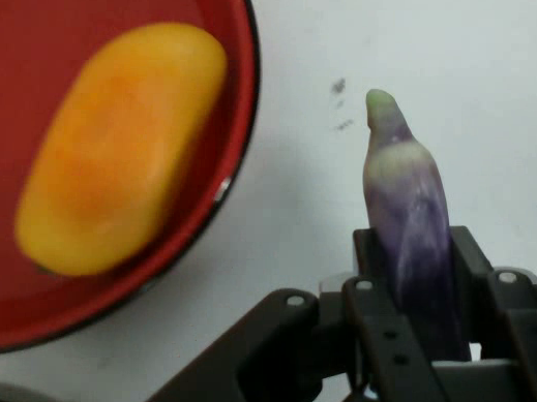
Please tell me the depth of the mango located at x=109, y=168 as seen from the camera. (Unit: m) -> 0.250 m
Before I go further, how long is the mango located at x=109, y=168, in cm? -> 11.4 cm
